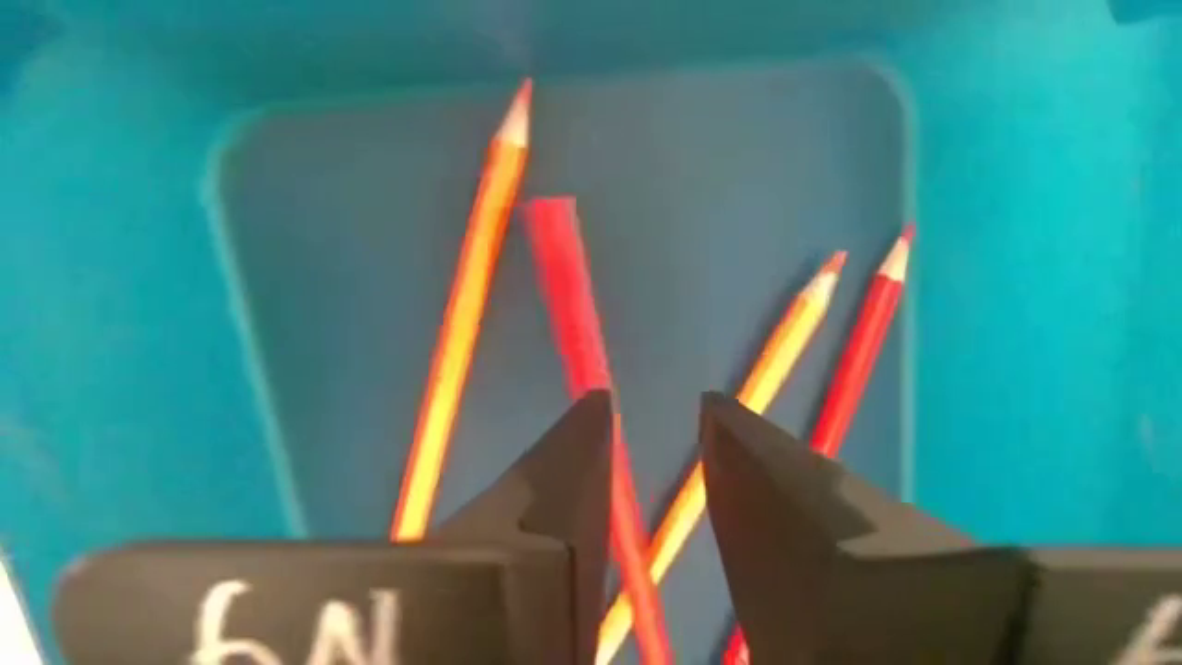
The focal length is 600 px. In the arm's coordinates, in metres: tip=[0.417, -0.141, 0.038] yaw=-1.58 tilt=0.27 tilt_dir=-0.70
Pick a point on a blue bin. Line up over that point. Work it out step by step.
Blue bin: at (111, 278)
Spot straight below the gripper: (600, 380)
Error right in the image ≈ -0.087 m
Error up in the image ≈ 0.029 m
Image right, in the arm's axes = (cos(yaw), sin(yaw)) = (cos(-1.58), sin(-1.58)) = (-0.009, -1.000)
Image up, in the arm's axes = (-sin(yaw), cos(yaw)) = (1.000, -0.009)
Move = error right × image right + error up × image up = -0.087 × (-0.009, -1.000) + 0.029 × (1.000, -0.009) = (0.030, 0.087) m
New position = tip + move = (0.417, -0.141) + (0.030, 0.087) = (0.447, -0.054) m
Distance to move = √(0.030² + 0.087²) = 0.092 m
Lined up already (within 0.02 m)? 0.092 ≥ 0.02, so no
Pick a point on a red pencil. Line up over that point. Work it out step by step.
Red pencil: at (564, 278)
Spot straight below the gripper: (600, 380)
Error right in the image ≈ -0.009 m
Error up in the image ≈ 0.026 m
Image right, in the arm's axes = (cos(yaw), sin(yaw)) = (cos(-1.58), sin(-1.58)) = (-0.009, -1.000)
Image up, in the arm's axes = (-sin(yaw), cos(yaw)) = (1.000, -0.009)
Move = error right × image right + error up × image up = -0.009 × (-0.009, -1.000) + 0.026 × (1.000, -0.009) = (0.026, 0.009) m
New position = tip + move = (0.417, -0.141) + (0.026, 0.009) = (0.443, -0.132) m
Distance to move = √(0.026² + 0.009²) = 0.028 m
Lined up already (within 0.02 m)? 0.028 ≥ 0.02, so no
